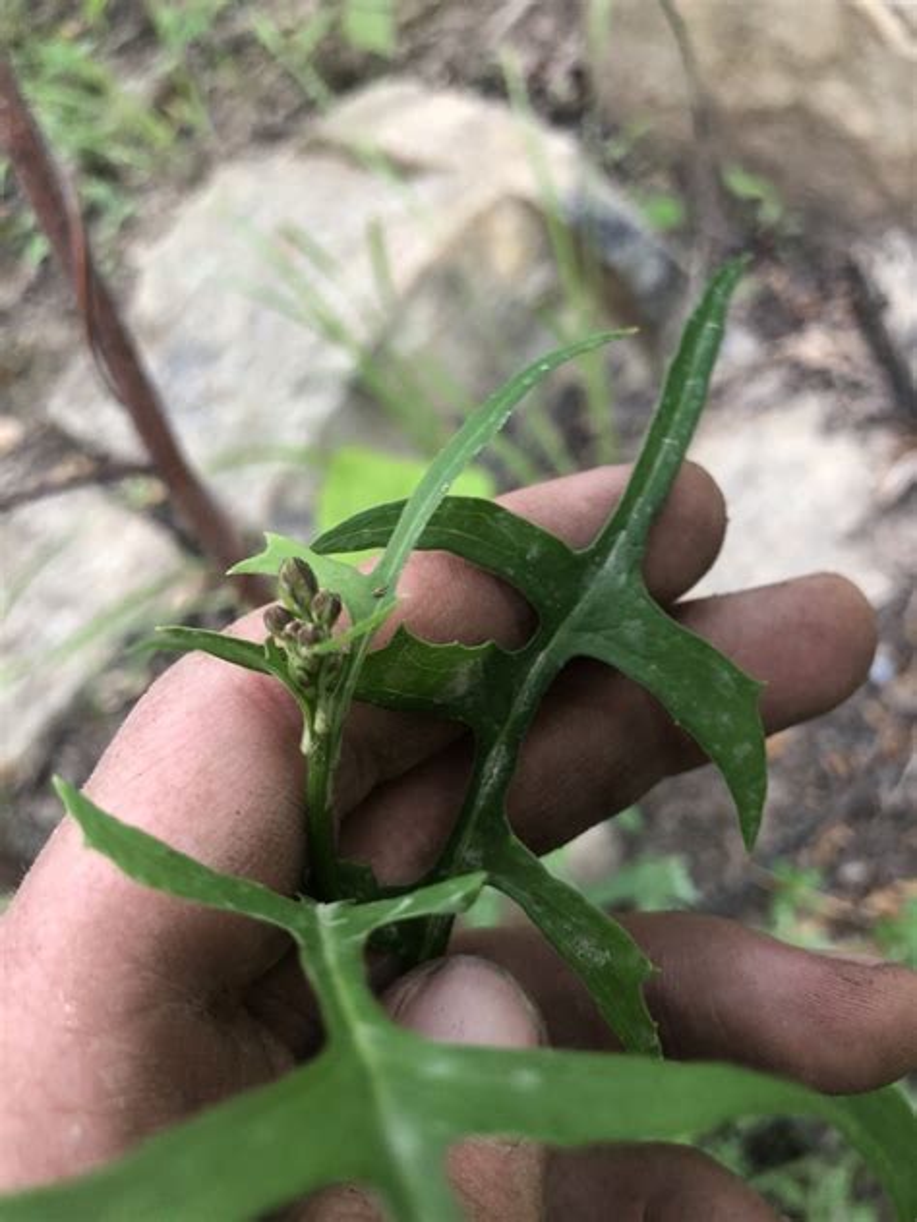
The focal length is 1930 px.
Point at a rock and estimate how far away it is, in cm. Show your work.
Position in the image: (358, 283)
Edges: (80, 434), (579, 161)
Span in pixels = √((579 - 80)² + (434 - 161)²) = 569 px
Actual span ≈ 30.0 cm
Depth = focal length · actual span / span in pixels = 1930 · 30.0 / 569 = 101.8 cm
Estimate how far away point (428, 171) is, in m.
1.05
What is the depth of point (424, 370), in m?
0.99
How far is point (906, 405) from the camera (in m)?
0.96
